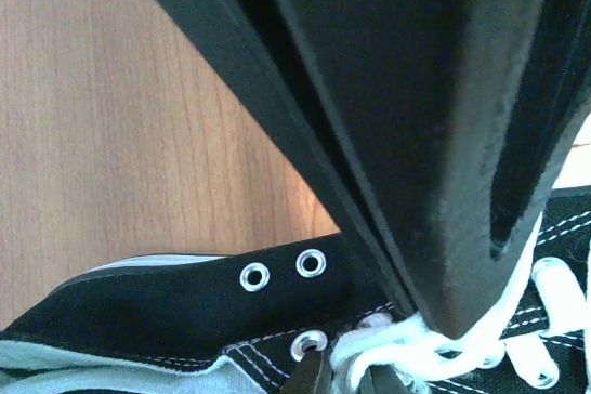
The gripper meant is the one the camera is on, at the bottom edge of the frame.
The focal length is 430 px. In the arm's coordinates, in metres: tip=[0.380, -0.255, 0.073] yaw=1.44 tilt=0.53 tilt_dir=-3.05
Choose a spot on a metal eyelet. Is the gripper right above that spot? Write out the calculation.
Metal eyelet: pixel (255, 274)
Where the gripper would land: (345, 377)
Gap right in the image ≈ -0.031 m
Gap up in the image ≈ 0.022 m
Image right, in the arm's axes = (cos(yaw), sin(yaw)) = (cos(1.44), sin(1.44)) = (0.130, 0.991)
Image up, in the arm's axes = (-sin(yaw), cos(yaw)) = (-0.991, 0.130)
Move = gap right * image right + gap up * image up = -0.031 * (0.130, 0.991) + 0.022 * (-0.991, 0.130) = (-0.026, -0.028) m
Goal = tip + move = (0.380, -0.255) + (-0.026, -0.028) = (0.354, -0.283) m
Length of the move = sqrt((-0.026)^2 + (-0.028)^2) = 0.038 m
Lined up (within 0.02 m)? 0.038 >= 0.02, so no
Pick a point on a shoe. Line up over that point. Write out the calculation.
Shoe: pixel (153, 352)
Where the gripper would land: (345, 377)
Gap right in the image ≈ -0.061 m
Gap up in the image ≈ 0.000 m
Image right, in the arm's axes = (cos(yaw), sin(yaw)) = (cos(1.44), sin(1.44)) = (0.130, 0.991)
Image up, in the arm's axes = (-sin(yaw), cos(yaw)) = (-0.991, 0.130)
Move = gap right * image right + gap up * image up = -0.061 * (0.130, 0.991) + 0.000 * (-0.991, 0.130) = (-0.008, -0.060) m
Goal = tip + move = (0.380, -0.255) + (-0.008, -0.060) = (0.372, -0.315) m
Length of the move = sqrt((-0.008)^2 + (-0.060)^2) = 0.061 m
Lined up before moving (within 0.02 m)? 0.061 >= 0.02, so no
